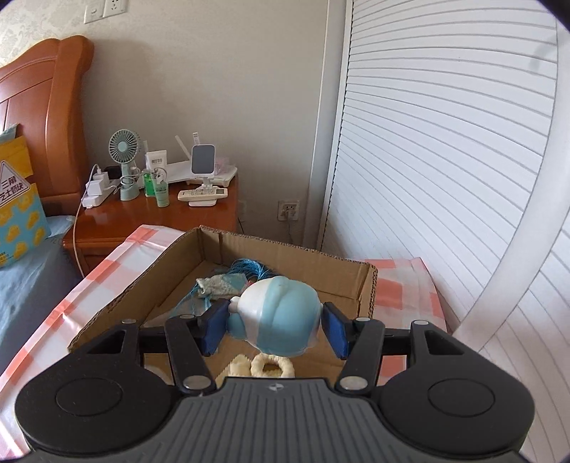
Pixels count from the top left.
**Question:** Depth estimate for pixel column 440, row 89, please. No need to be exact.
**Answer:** The depth of pixel column 440, row 89 is 32cm.

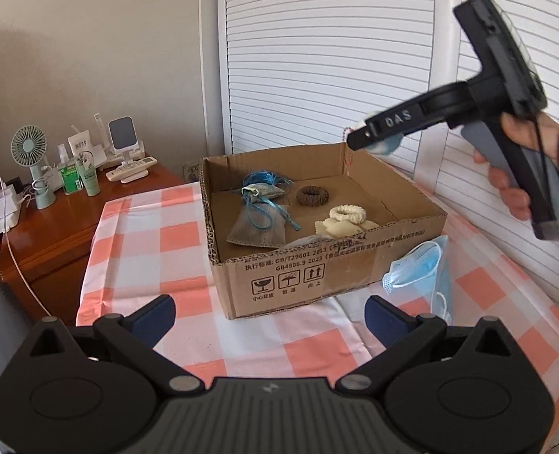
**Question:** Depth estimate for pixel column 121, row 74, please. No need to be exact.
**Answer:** The depth of pixel column 121, row 74 is 72cm.

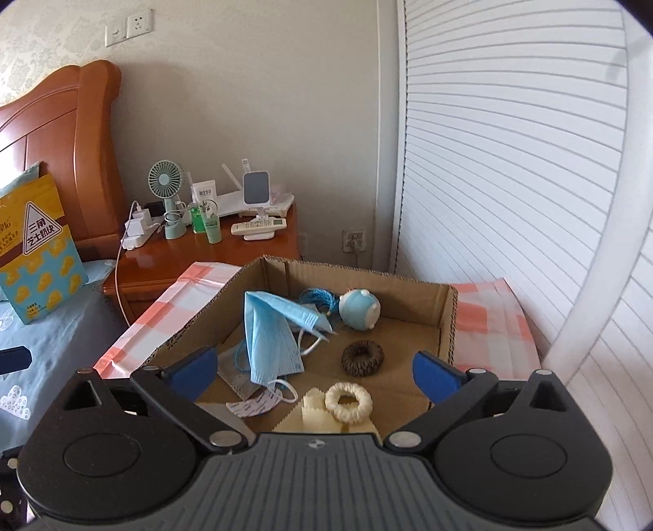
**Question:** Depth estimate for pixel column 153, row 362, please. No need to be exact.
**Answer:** The depth of pixel column 153, row 362 is 24cm.

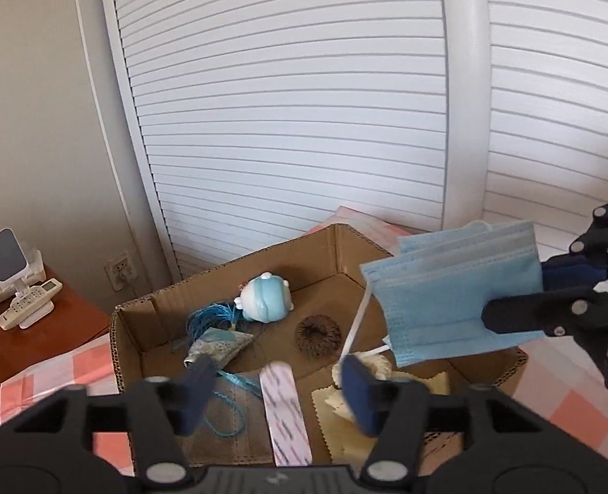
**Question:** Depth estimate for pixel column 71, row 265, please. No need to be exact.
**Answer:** The depth of pixel column 71, row 265 is 81cm.

